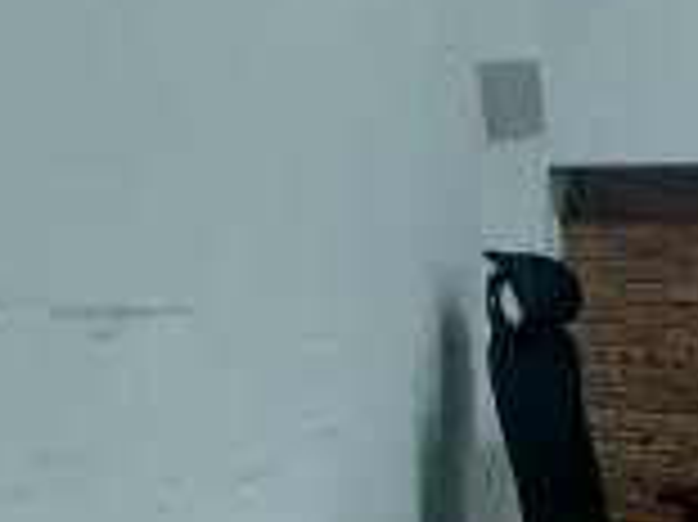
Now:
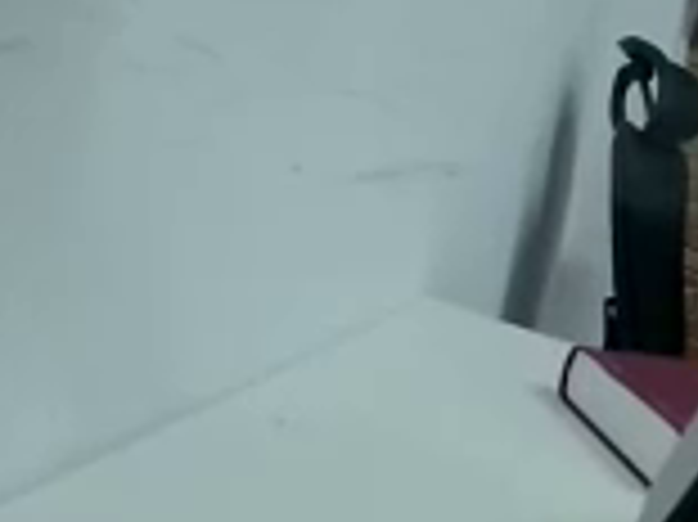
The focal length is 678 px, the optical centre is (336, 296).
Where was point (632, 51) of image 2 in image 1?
[496, 260]
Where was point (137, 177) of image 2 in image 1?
out of view
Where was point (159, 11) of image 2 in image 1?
[19, 445]
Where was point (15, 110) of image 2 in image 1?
out of view
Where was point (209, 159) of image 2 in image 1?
out of view
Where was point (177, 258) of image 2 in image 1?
out of view
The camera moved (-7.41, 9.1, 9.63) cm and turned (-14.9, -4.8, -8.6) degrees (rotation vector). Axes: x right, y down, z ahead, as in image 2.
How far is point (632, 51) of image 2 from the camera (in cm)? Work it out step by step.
Same point in image 1: (496, 260)
Lens distortion: too large to triangulate
Depth by eye ≈ 107.4 cm
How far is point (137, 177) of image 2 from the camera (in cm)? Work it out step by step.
Same point in image 1: out of view, so can't triangulate
Depth by eye ≈ 30.8 cm
